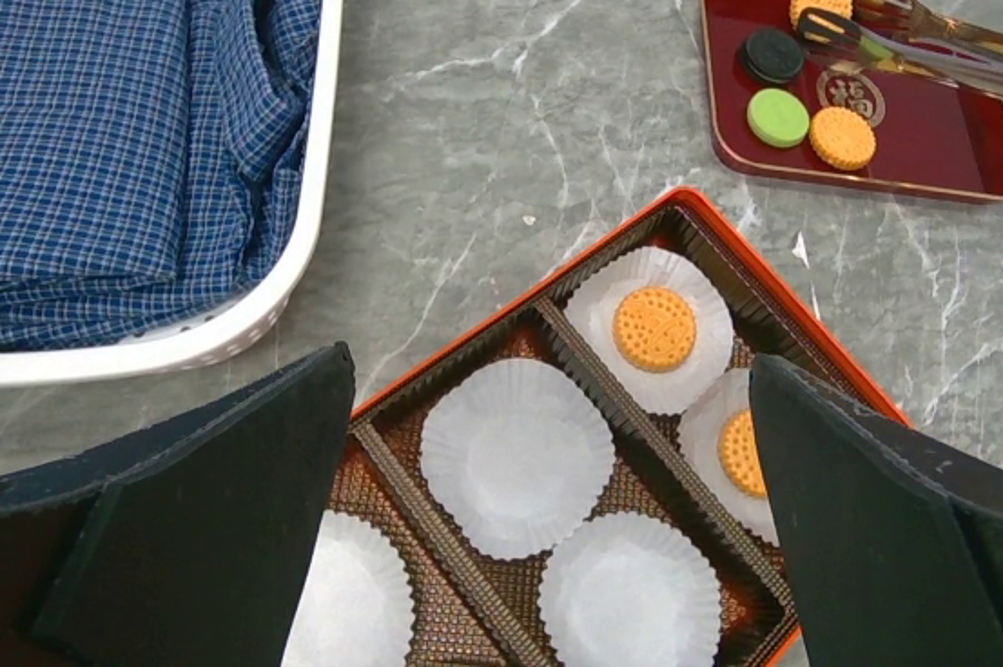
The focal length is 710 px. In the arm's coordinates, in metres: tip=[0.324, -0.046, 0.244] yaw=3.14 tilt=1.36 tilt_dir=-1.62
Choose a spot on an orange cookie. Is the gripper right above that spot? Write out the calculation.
Orange cookie: at (655, 325)
Where the gripper would land: (467, 519)
Gap right in the picture ~ 0.096 m
Gap up in the picture ~ 0.109 m
Picture right, in the arm's axes = (cos(yaw), sin(yaw)) = (cos(3.14), sin(3.14)) = (-1.000, 0.002)
Picture up, in the arm's axes = (-sin(yaw), cos(yaw)) = (-0.002, -1.000)
Move = gap right * picture right + gap up * picture up = 0.096 * (-1.000, 0.002) + 0.109 * (-0.002, -1.000) = (-0.096, -0.109) m
Goal = tip + move = (0.324, -0.046) + (-0.096, -0.109) = (0.228, -0.155) m
Distance to move = sqrt((-0.096)**2 + (-0.109)**2) = 0.145 m
Lined up (within 0.02 m)? 0.145 >= 0.02, so no
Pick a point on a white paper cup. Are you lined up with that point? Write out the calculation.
White paper cup: at (646, 269)
Where the gripper would land: (467, 519)
Gap right in the picture ~ 0.091 m
Gap up in the picture ~ 0.144 m
Picture right, in the arm's axes = (cos(yaw), sin(yaw)) = (cos(3.14), sin(3.14)) = (-1.000, 0.002)
Picture up, in the arm's axes = (-sin(yaw), cos(yaw)) = (-0.002, -1.000)
Move = gap right * picture right + gap up * picture up = 0.091 * (-1.000, 0.002) + 0.144 * (-0.002, -1.000) = (-0.091, -0.144) m
Goal = tip + move = (0.324, -0.046) + (-0.091, -0.144) = (0.233, -0.190) m
Distance to move = sqrt((-0.091)**2 + (-0.144)**2) = 0.170 m
Lined up (within 0.02 m)? 0.170 >= 0.02, so no
